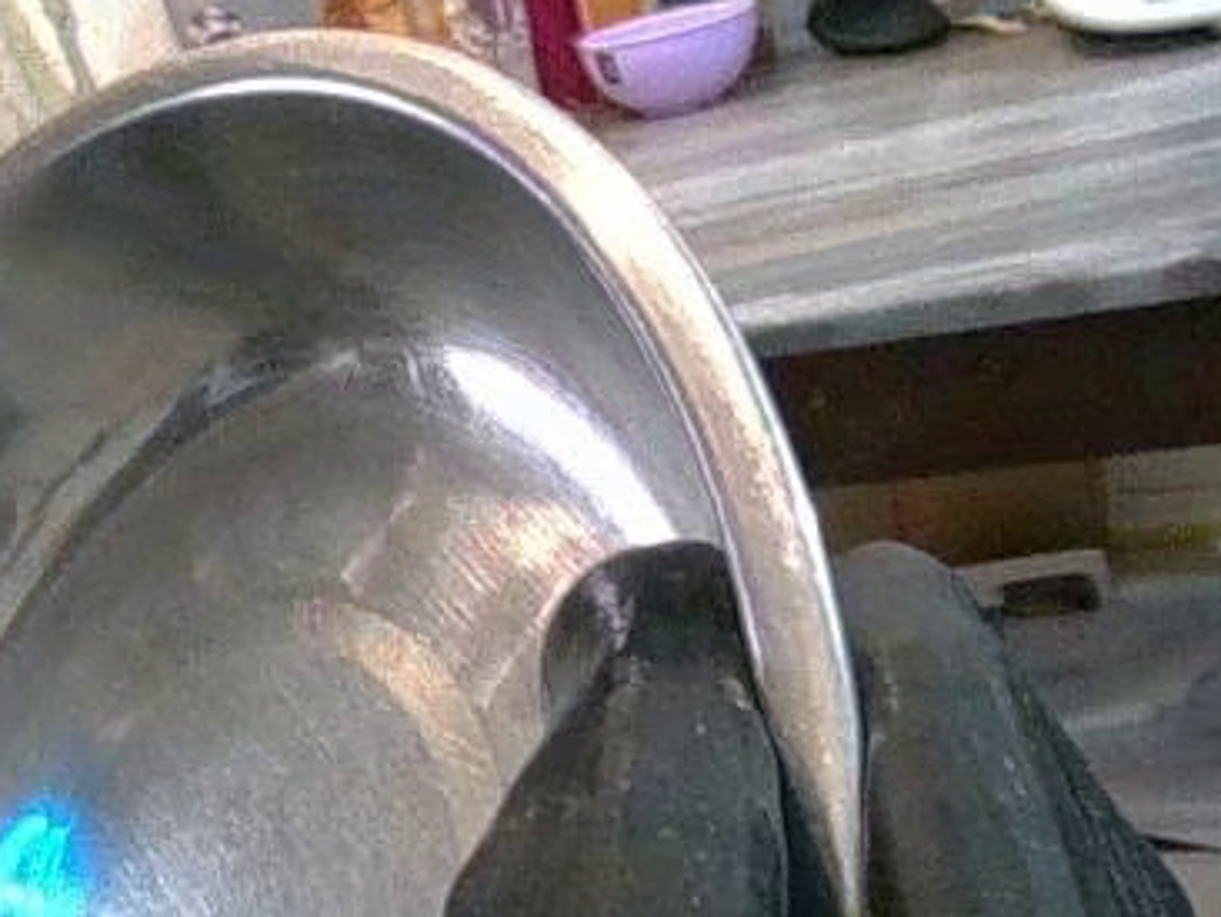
Estimate the camera's range to the bowl at (662, 65). No need to be exact. 95 cm
Sanity check: how long is the bowl at (662, 65) really? No need to be exact. 12 cm
